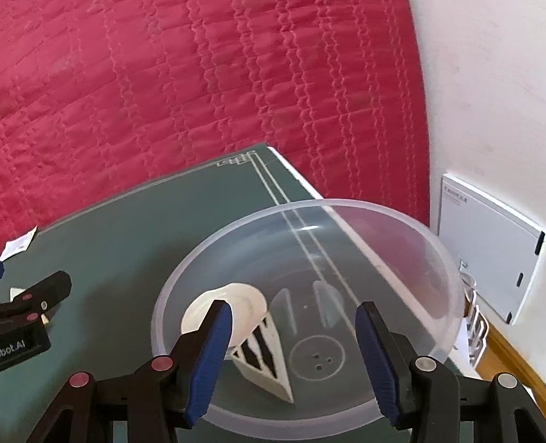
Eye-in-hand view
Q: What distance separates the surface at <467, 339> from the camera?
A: 0.757 metres from the camera.
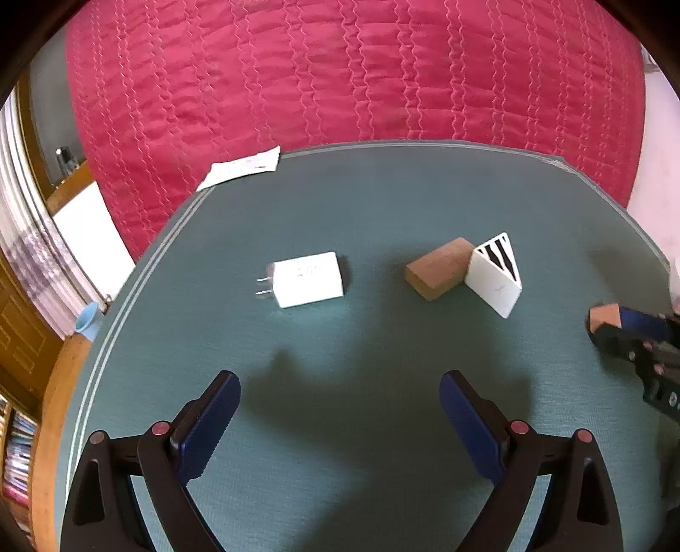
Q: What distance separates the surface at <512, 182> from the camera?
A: 0.285 metres from the camera.
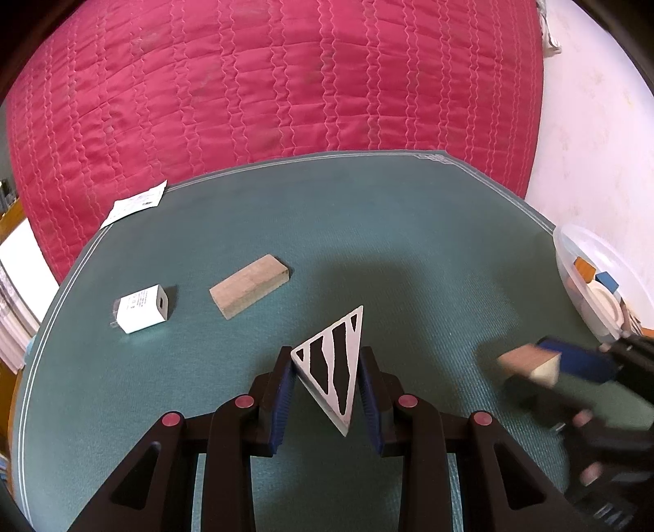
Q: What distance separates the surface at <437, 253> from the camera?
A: 0.224 metres from the camera.
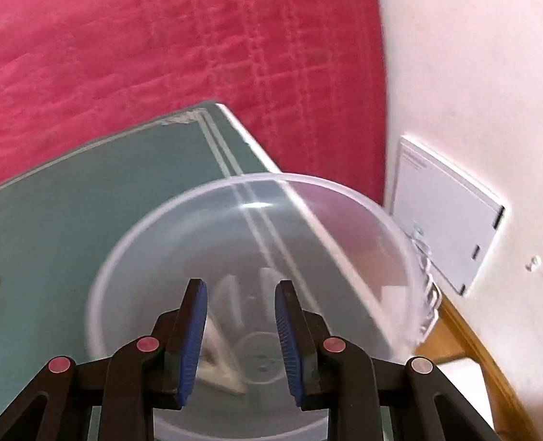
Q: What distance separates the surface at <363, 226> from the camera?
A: 0.227 metres from the camera.
